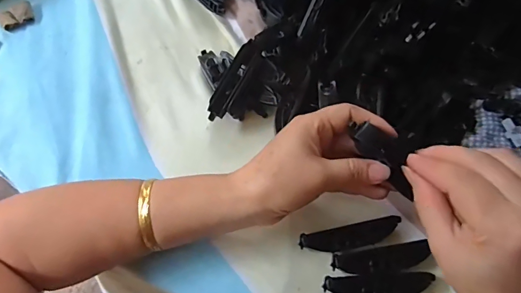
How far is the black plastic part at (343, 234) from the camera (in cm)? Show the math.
Endpoints: (298, 243), (401, 221)
Real size ~ 8.3 cm
Size in the image = sqrt((401 - 298)**2 + (243 - 221)**2) = 105 px
Focal length ~ 400 px
Depth = focal length * real size / size in the image = 400 * 8.3 / 105 = 31.6 cm
